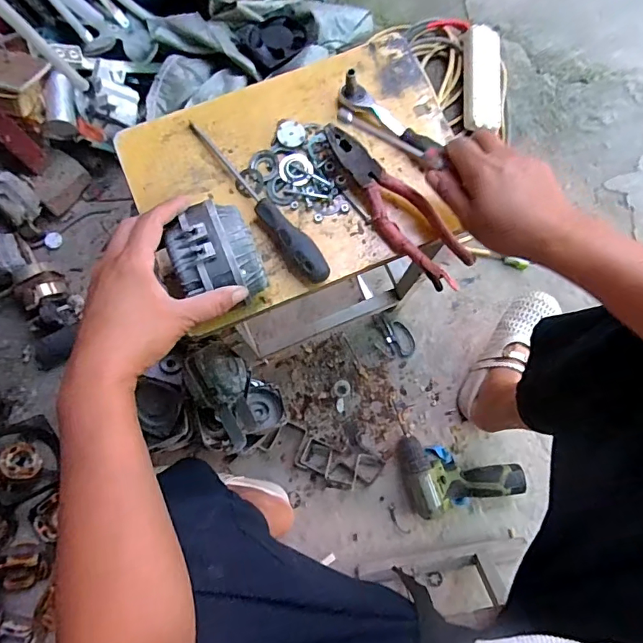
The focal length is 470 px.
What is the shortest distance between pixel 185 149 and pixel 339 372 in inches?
20.09

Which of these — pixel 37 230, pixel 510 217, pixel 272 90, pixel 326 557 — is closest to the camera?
pixel 510 217

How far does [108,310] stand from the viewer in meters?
0.330

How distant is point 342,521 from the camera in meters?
0.816

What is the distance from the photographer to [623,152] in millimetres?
992

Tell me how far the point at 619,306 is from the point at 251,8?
2.995 ft

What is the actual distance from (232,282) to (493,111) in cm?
83.0

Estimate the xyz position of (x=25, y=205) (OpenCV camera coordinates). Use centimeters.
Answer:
(-52.8, -20.6, 83.1)

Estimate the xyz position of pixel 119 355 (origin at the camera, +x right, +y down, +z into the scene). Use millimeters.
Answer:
(-140, 24, 324)

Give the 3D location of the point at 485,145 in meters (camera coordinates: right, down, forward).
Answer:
(0.140, -0.150, 0.398)

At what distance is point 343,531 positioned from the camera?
810mm

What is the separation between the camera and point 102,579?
29.0 cm

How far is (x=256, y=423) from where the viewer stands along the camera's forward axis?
2.445ft

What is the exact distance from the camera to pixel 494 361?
0.798m

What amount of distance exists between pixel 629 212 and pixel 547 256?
78.1 centimetres

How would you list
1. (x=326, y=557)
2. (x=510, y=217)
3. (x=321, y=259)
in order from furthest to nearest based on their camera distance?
(x=326, y=557) → (x=321, y=259) → (x=510, y=217)

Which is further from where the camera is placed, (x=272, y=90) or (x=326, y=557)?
(x=326, y=557)

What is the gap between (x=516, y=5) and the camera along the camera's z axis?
3.618ft

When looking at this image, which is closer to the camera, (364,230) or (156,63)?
(364,230)

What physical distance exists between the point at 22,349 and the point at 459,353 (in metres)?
0.827

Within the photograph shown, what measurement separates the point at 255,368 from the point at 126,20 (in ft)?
2.364

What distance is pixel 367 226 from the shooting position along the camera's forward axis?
473mm
